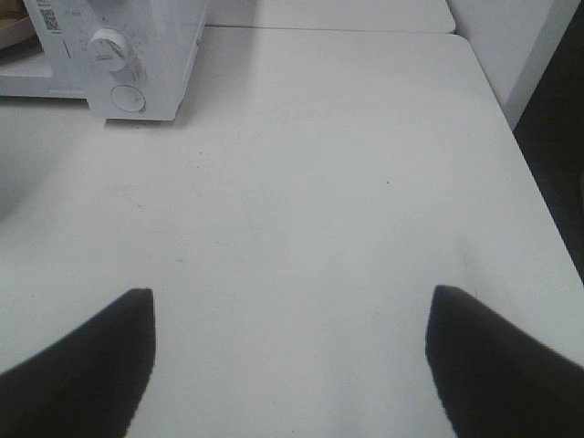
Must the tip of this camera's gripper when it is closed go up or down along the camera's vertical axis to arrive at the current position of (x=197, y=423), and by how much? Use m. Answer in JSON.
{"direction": "down", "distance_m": 0.129}

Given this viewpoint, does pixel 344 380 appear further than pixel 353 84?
No

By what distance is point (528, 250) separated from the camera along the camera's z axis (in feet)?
1.444

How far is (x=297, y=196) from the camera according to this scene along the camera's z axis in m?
0.475

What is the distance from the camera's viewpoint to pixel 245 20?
0.703 meters

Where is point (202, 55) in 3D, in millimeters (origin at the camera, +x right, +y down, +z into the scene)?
(-126, -204, 639)

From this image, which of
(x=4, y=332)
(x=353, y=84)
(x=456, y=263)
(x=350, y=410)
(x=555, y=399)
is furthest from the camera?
(x=353, y=84)

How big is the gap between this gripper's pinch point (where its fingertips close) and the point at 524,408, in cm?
5.8

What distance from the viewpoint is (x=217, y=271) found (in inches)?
16.31

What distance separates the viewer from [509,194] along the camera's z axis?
48.7 cm

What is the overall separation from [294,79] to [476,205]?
0.933ft

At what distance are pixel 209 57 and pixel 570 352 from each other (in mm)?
538

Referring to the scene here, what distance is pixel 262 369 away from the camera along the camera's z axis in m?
0.358

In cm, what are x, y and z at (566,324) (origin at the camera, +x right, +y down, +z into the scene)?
(23.2, 10.4, 39.1)

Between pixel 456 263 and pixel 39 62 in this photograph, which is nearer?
pixel 456 263

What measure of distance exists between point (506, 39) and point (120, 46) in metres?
0.458

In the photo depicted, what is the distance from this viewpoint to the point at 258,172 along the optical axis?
49.6cm

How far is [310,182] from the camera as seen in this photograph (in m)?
0.487

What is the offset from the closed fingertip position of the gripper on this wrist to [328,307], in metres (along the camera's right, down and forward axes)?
(0.031, 0.060, 0.274)

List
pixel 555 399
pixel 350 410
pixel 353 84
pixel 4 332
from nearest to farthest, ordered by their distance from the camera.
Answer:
pixel 555 399
pixel 350 410
pixel 4 332
pixel 353 84

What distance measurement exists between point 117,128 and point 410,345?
0.396 metres

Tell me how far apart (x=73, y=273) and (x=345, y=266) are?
24.4 cm

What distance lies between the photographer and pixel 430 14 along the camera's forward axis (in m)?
0.737

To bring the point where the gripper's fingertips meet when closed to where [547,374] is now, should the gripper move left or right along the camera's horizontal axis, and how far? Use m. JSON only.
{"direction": "right", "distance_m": 0.043}

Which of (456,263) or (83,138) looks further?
(83,138)

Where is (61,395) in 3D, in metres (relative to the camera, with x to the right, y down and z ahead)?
(-0.036, 0.030, 0.072)

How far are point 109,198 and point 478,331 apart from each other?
435 mm
